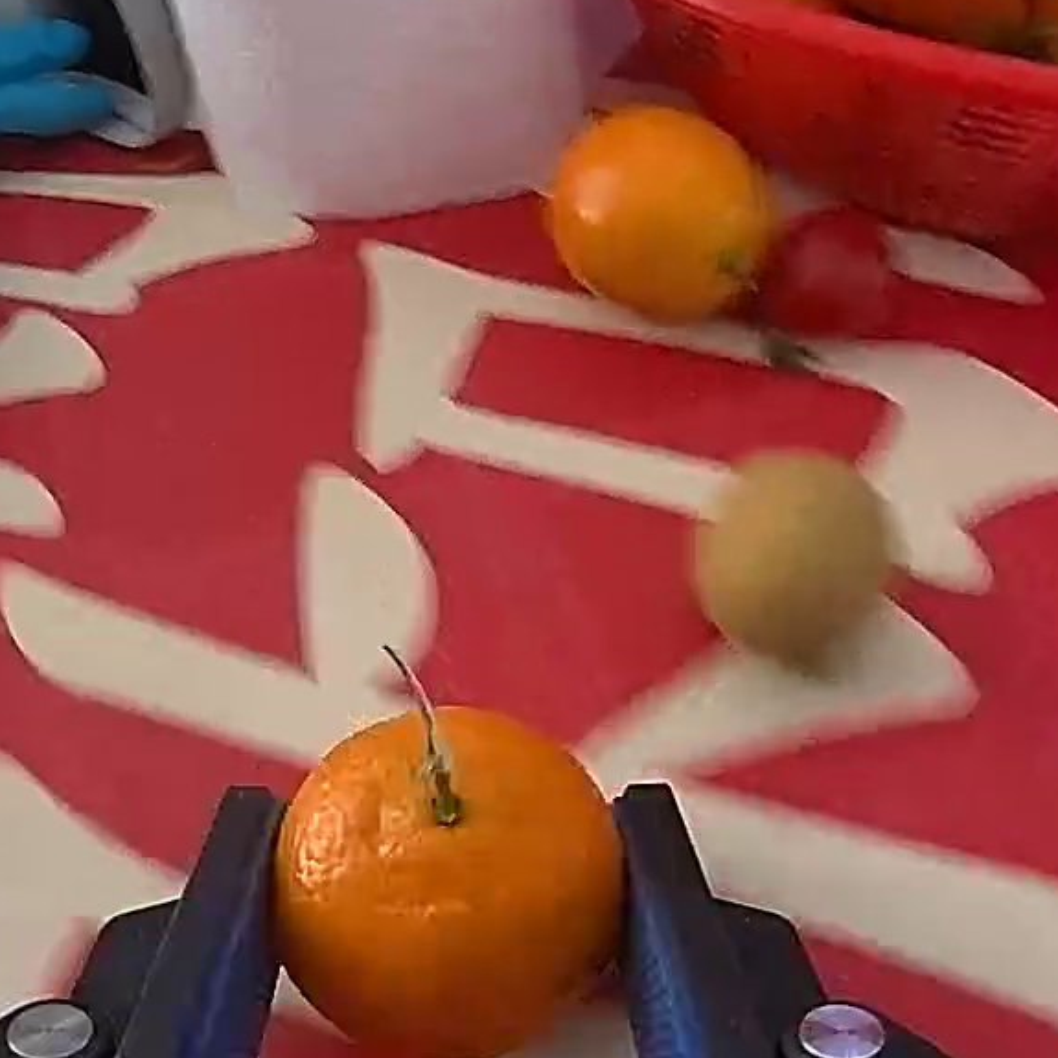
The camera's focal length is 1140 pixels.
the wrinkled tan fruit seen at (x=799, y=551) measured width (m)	0.022
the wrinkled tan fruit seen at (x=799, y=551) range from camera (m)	0.127
